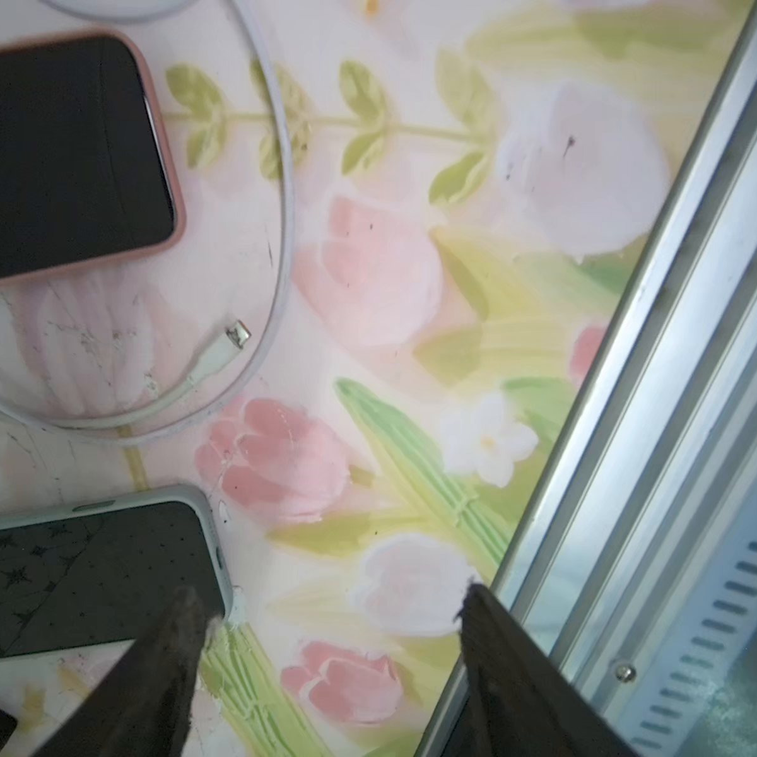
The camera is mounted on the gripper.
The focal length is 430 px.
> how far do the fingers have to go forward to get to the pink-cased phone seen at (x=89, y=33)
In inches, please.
4.8 inches
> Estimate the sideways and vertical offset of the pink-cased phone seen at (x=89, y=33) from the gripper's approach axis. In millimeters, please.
left 86 millimeters, then up 119 millimeters
